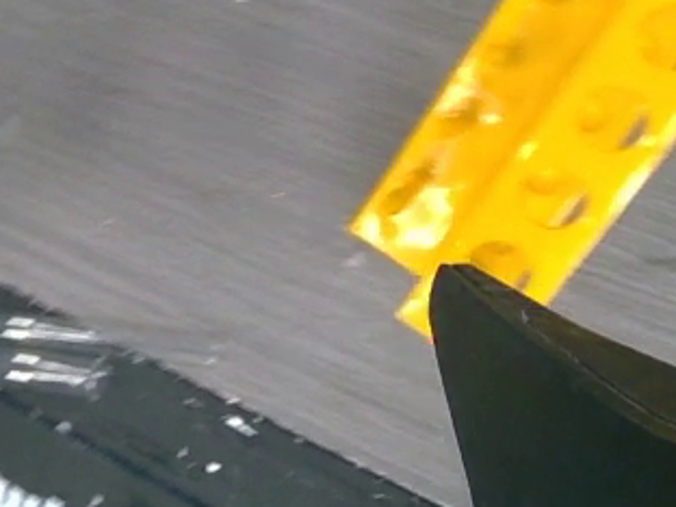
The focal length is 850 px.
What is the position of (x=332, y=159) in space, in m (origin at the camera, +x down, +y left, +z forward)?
(-0.045, 0.003, 0.404)

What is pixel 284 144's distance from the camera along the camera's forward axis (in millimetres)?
406

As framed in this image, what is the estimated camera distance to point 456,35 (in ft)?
1.26

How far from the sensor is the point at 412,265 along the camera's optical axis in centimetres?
39.8

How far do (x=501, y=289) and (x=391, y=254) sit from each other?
0.27 m

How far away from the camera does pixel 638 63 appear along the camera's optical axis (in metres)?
0.29

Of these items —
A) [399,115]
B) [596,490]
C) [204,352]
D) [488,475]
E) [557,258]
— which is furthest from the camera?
[204,352]

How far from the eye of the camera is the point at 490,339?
0.401 ft

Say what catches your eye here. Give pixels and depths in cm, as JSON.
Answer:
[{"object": "rack", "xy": [635, 42], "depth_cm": 28.6}]

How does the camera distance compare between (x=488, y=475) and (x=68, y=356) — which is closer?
(x=488, y=475)

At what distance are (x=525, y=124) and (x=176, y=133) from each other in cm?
16.5

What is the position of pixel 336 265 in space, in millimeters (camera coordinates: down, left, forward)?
(5, 2, 413)

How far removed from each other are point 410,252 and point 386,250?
11 millimetres

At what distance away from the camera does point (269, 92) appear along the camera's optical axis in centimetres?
40.3

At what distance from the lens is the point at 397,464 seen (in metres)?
0.43

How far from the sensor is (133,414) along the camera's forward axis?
1.470ft

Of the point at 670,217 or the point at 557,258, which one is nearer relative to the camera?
the point at 557,258

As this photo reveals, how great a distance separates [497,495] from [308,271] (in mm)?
298
